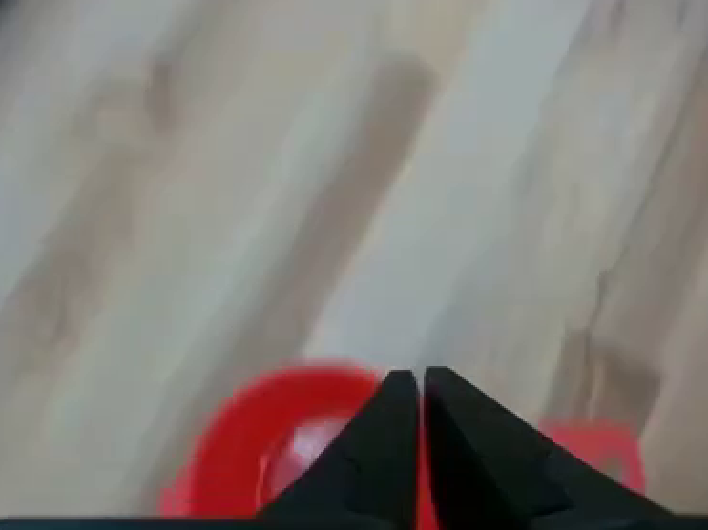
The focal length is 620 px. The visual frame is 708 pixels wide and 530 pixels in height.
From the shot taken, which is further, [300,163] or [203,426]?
[300,163]

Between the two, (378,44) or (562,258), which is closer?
(562,258)

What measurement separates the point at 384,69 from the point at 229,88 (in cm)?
7.3

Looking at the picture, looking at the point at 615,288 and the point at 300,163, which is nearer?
the point at 615,288

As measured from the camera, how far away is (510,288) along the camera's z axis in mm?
252

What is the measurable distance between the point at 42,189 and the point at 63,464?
0.126 m

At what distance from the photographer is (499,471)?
6.7 cm

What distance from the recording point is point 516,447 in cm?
7.2

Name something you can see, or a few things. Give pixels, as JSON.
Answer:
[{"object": "red cup", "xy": [270, 452]}]

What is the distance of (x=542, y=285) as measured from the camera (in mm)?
251

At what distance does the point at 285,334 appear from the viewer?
0.258 meters

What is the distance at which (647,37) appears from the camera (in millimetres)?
276

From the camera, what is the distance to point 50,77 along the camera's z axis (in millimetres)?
306

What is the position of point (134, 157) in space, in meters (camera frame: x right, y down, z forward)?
(-0.101, -0.050, 0.289)

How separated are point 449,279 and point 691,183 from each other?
10.8 centimetres

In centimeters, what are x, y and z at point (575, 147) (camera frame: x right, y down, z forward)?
(9.5, -5.0, 26.5)

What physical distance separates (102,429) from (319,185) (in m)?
0.138

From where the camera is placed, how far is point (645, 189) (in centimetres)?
25.7
